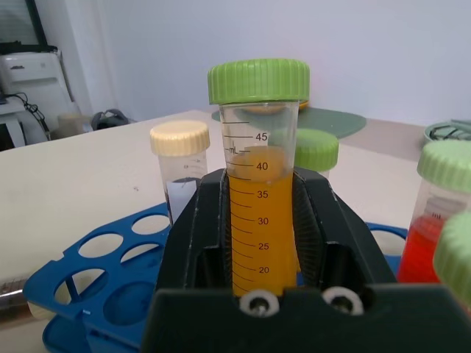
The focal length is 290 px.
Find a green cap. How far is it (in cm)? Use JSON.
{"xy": [259, 80], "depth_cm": 7.8}
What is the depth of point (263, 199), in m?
0.10
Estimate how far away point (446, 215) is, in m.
0.12
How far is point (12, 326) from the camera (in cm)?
17.6
